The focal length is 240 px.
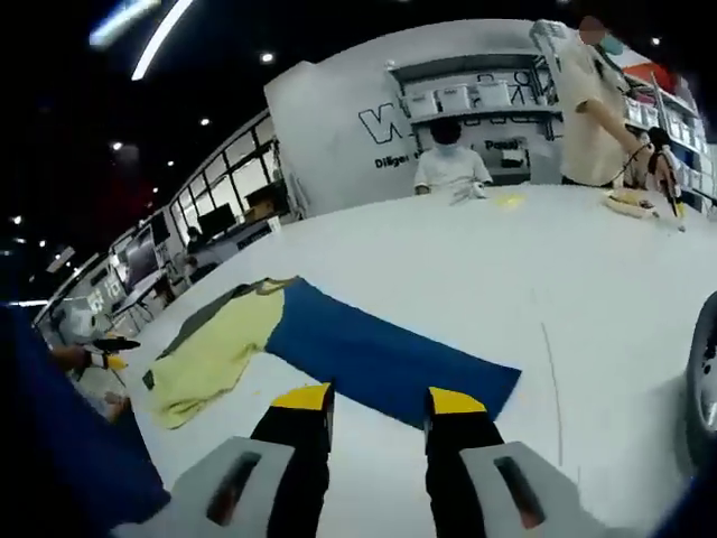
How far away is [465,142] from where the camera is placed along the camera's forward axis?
209.5 cm

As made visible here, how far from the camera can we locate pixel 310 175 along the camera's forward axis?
2783 millimetres

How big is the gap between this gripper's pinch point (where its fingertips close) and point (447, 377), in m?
0.097

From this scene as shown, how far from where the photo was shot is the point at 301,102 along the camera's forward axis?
2.281 metres

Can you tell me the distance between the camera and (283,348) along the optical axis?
29.8 cm

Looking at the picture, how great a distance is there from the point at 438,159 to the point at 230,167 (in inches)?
172.91

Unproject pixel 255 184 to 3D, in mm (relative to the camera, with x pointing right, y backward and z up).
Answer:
(-2243, -3896, 1864)

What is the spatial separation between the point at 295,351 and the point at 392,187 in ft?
8.960

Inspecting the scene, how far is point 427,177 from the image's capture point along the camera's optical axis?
1.547 metres

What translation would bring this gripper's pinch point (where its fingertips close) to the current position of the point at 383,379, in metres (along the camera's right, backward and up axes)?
(-0.001, -0.091, -0.041)

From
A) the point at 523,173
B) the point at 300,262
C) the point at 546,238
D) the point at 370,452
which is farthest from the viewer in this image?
the point at 523,173

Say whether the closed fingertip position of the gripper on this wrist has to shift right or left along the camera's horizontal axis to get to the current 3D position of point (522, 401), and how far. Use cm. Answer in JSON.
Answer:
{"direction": "right", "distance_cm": 11.2}

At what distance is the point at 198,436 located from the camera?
0.186m

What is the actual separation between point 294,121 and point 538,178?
2831mm

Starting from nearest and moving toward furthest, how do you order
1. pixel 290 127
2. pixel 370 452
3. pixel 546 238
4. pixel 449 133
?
1. pixel 370 452
2. pixel 546 238
3. pixel 449 133
4. pixel 290 127

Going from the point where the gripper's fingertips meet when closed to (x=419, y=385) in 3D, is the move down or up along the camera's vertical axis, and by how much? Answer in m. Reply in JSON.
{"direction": "down", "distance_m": 0.040}

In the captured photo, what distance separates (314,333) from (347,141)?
283.9 centimetres

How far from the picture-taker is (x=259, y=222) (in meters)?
2.477

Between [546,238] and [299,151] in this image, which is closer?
[546,238]

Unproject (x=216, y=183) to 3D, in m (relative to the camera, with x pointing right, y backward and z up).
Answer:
(-3.452, -4.097, 2.173)

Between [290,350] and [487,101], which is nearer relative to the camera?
[290,350]

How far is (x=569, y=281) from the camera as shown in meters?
0.245

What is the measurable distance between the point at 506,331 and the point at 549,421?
116 millimetres

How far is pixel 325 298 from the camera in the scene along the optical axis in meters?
0.394

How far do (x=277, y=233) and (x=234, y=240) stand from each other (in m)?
1.562

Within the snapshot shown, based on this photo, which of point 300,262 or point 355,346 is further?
point 300,262

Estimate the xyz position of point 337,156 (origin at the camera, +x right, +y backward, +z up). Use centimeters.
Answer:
(-43.3, -263.4, 155.0)
